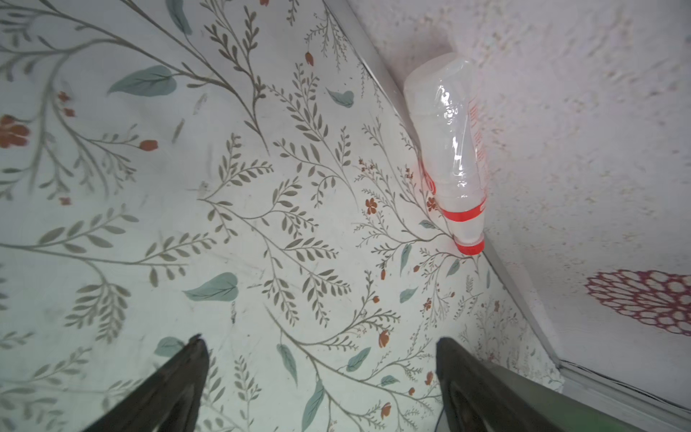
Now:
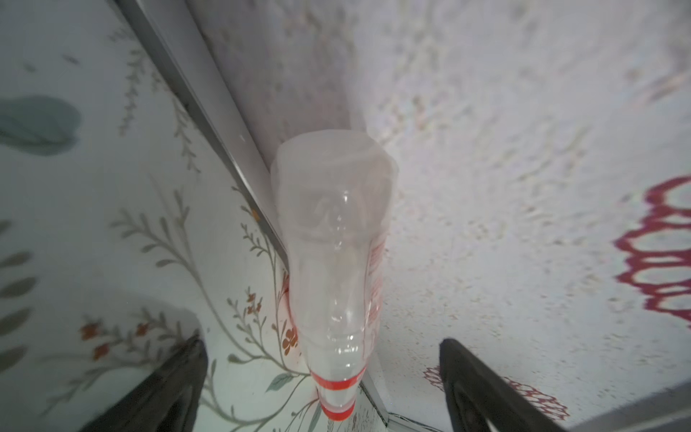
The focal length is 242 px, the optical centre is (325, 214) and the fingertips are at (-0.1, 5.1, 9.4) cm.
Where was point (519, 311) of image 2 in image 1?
[659, 175]
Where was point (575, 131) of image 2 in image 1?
[614, 10]
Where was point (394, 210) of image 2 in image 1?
[500, 109]
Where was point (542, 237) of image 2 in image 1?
[636, 93]
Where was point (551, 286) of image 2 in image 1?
[675, 137]
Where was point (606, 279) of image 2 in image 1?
out of view
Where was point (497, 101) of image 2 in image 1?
[548, 15]
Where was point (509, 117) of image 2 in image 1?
[560, 21]
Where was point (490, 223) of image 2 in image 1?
[583, 96]
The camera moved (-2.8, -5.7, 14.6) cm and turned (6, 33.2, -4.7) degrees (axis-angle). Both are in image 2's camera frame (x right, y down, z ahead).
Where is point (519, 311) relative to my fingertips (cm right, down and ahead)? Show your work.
In image 1: (659, 175)
Lens distortion: small
With the camera's turn undone = (659, 175) rotated by (-6, -33.2, 4.7) degrees = (417, 224)
Shift in x = 417 - 519 = -102 px
Pixels from centre = 417 - 325 = 92 px
Depth = (focal length * move right - pixels from centre * move ahead) / shift = (242 * (-2.8) - 92 * 14.6) / (-102) = (-677.6 - 1343.2) / (-102) = -2020.8 / (-102) = 19.8 cm
Right of the camera: about 16.0 cm
Down from the camera: about 7.5 cm
Offset = (right, down, depth) - fingertips = (16.0, 7.5, 19.8) - (-0.1, 5.1, 9.4) = (16.1, 2.4, 10.4) cm
Between the fingers? no
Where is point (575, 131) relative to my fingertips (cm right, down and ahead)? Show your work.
In image 1: (614, 10)
Lens distortion: small
With the camera's turn undone = (614, 10) rotated by (-6, -33.2, 4.7) degrees = (399, 117)
Shift in x = 399 - 575 = -176 px
Pixels from centre = 399 - 325 = 74 px
Depth = (focal length * move right - pixels from centre * move ahead) / shift = (242 * (-2.8) - 74 * 14.6) / (-176) = (-677.6 - 1080.4) / (-176) = -1758 / (-176) = 10.0 cm
Right of the camera: about 10.4 cm
Down from the camera: about -3.2 cm
Offset = (right, down, depth) - fingertips = (10.4, -3.2, 10.0) - (-0.1, 5.1, 9.4) = (10.5, -8.3, 0.6) cm
Between the fingers? no
